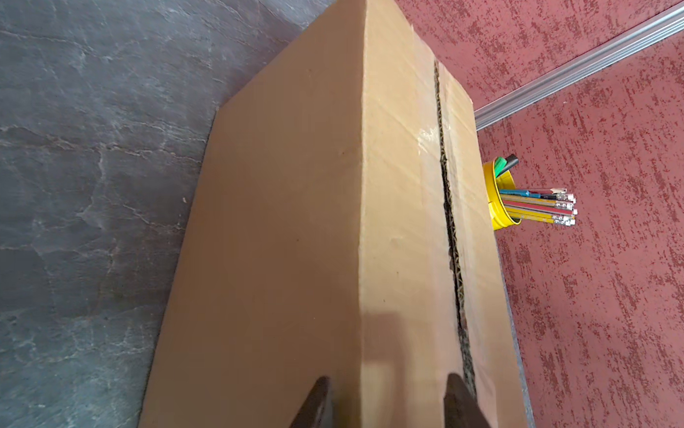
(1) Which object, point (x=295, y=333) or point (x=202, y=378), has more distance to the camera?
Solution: Point (x=202, y=378)
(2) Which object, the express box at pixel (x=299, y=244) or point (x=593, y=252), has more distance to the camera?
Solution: Point (x=593, y=252)
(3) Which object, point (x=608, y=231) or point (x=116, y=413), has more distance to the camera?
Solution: Point (x=608, y=231)
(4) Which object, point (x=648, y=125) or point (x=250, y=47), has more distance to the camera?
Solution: Point (x=648, y=125)
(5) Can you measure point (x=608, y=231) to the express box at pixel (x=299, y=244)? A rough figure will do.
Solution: 27 in
